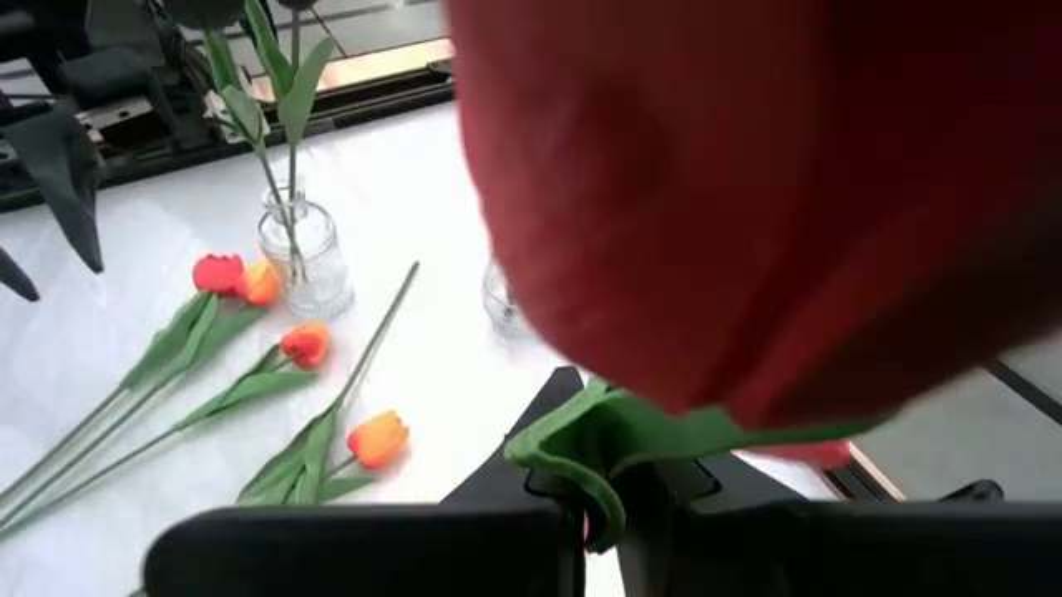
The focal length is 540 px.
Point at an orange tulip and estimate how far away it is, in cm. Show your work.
Pixel: (377, 436)
Edge pixels: (356, 456), (401, 422)
Size in pixels = sqrt((401 - 356)^2 + (456 - 422)^2) = 56 px
True size: about 4.1 cm
Distance from the camera = focal length * true size / size in pixels = 540 * 4.1 / 56 = 39.5 cm
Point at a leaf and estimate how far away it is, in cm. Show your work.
Pixel: (296, 105)
Edge pixels: (285, 133), (318, 41)
Size in pixels = sqrt((318 - 285)^2 + (133 - 41)^2) = 98 px
True size: about 6.4 cm
Distance from the camera = focal length * true size / size in pixels = 540 * 6.4 / 98 = 35.3 cm
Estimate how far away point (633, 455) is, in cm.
7.4
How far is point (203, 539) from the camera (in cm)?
3.6
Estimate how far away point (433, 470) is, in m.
0.427
